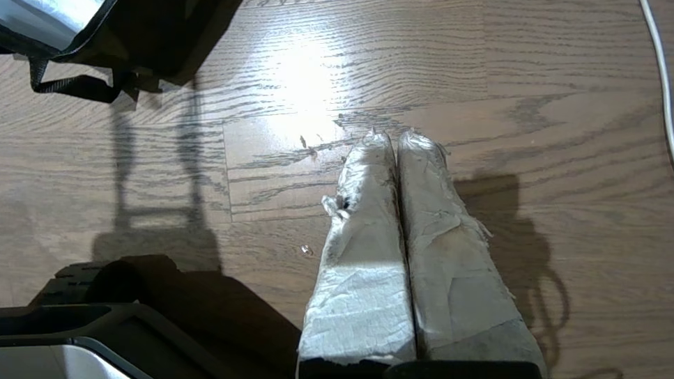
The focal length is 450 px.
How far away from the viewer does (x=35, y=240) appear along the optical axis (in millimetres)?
605

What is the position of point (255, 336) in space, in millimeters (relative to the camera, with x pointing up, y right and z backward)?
(-189, -105, -590)

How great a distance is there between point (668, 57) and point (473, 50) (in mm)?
227

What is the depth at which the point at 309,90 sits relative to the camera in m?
0.548

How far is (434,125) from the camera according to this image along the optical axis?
1.763ft

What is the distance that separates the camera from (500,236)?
545 mm

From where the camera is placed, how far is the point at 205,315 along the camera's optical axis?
594mm

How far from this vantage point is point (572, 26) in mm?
508

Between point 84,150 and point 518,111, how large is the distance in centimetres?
54.3

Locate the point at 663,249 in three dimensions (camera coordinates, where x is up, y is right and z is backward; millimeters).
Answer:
(-74, 397, -530)

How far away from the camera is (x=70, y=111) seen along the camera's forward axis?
58.0 centimetres

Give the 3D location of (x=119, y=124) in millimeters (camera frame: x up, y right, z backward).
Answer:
(83, -275, -576)

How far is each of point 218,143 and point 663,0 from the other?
0.555m

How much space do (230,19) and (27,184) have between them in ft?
1.119

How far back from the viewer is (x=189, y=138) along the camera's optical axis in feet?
1.866

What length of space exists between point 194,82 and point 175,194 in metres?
0.143

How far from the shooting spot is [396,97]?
1.766 ft

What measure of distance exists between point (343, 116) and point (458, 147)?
144 millimetres
